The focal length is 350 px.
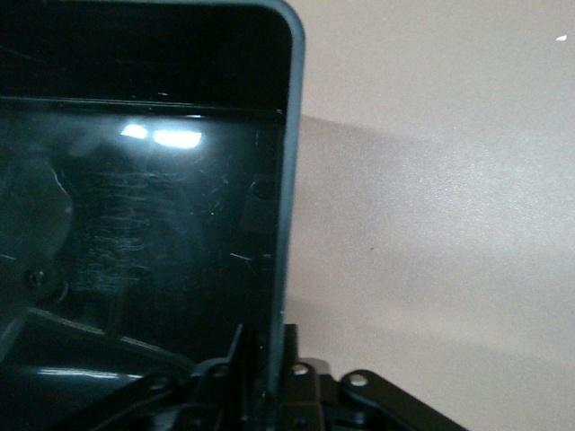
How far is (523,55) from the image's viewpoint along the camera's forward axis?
19.1 centimetres

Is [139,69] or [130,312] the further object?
[130,312]

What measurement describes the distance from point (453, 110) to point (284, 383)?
170 mm

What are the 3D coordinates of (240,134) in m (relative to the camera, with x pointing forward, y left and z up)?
(0.204, 0.029, 0.049)

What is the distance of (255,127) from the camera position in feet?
0.665

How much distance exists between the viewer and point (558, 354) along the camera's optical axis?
0.657ft

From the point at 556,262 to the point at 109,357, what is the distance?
27.4 centimetres

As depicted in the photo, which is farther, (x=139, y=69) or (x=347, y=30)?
(x=347, y=30)

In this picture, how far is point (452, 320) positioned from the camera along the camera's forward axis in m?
0.203

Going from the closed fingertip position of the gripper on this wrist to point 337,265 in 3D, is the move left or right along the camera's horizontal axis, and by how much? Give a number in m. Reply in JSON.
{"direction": "right", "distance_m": 0.039}

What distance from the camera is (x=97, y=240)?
0.709 feet

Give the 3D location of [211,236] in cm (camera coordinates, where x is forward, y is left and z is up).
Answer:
(21.0, 4.7, -1.2)

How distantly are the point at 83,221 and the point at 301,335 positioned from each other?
153 millimetres

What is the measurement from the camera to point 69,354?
0.220 meters

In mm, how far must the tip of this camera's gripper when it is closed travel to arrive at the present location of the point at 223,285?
58

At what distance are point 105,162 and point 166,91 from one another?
64 mm

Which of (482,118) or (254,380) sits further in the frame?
(482,118)

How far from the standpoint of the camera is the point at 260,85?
16.3 cm

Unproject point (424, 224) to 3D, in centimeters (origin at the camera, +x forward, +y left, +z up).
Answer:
(20.1, -7.8, -0.5)

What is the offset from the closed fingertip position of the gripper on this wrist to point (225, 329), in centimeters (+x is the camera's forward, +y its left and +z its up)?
(4.8, 2.8, -0.9)

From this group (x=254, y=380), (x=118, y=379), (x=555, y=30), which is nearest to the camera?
(x=254, y=380)

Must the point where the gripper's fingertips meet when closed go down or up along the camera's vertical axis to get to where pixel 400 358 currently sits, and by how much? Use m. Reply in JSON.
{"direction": "down", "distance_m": 0.025}

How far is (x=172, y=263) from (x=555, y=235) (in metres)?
0.224

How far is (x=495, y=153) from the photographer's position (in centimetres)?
19.5

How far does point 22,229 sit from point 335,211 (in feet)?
0.646

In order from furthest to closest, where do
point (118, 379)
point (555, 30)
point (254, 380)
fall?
point (118, 379) > point (555, 30) > point (254, 380)

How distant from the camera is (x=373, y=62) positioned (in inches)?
7.75
